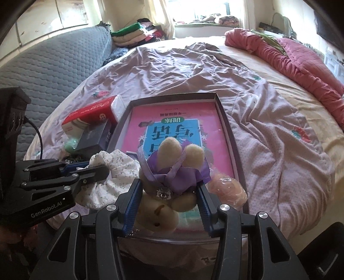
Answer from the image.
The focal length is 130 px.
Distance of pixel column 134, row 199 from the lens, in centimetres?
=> 9.0
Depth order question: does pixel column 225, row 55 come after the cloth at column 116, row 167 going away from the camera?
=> yes
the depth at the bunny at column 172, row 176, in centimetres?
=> 10.2
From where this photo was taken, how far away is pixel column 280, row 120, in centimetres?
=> 24.0
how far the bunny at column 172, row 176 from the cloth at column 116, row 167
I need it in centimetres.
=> 8.9
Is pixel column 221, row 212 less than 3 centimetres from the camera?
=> no
